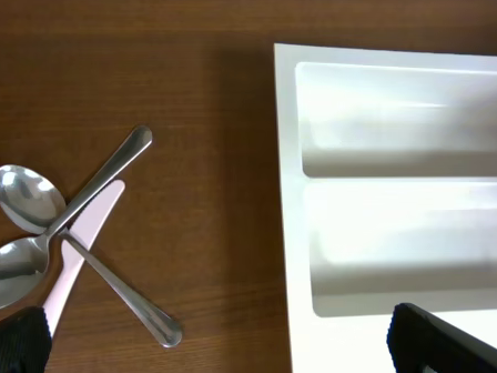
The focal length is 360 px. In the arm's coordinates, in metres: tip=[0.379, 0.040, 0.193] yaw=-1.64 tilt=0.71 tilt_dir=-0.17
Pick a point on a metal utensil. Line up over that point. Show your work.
Metal utensil: pixel (4, 278)
Going straight down, the gripper lands at: (197, 301)
Gap right in the image ≈ -0.142 m
Gap up in the image ≈ 0.014 m
Image right, in the arm's axes = (cos(yaw), sin(yaw)) = (cos(-1.64), sin(-1.64)) = (-0.069, -0.998)
Image up, in the arm's axes = (-sin(yaw), cos(yaw)) = (0.998, -0.069)
Move = gap right * image right + gap up * image up = -0.142 * (-0.069, -0.998) + 0.014 * (0.998, -0.069) = (0.024, 0.141) m
Target = tip + move = (0.379, 0.040) + (0.024, 0.141) = (0.403, 0.181) m
Distance to move = sqrt(0.024^2 + 0.141^2) = 0.143 m
Lined up already (within 0.02 m)? 0.143 >= 0.02, so no
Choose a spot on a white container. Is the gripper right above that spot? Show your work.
White container: pixel (428, 135)
Going straight down, the gripper lands at: (197, 301)
Gap right in the image ≈ 0.220 m
Gap up in the image ≈ 0.156 m
Image right, in the arm's axes = (cos(yaw), sin(yaw)) = (cos(-1.64), sin(-1.64)) = (-0.069, -0.998)
Image up, in the arm's axes = (-sin(yaw), cos(yaw)) = (0.998, -0.069)
Move = gap right * image right + gap up * image up = 0.220 * (-0.069, -0.998) + 0.156 * (0.998, -0.069) = (0.141, -0.230) m
Target = tip + move = (0.379, 0.040) + (0.141, -0.230) = (0.520, -0.190) m
Distance to move = sqrt(0.141^2 + (-0.230)^2) = 0.270 m
Lined up (within 0.02 m)? 0.270 >= 0.02, so no
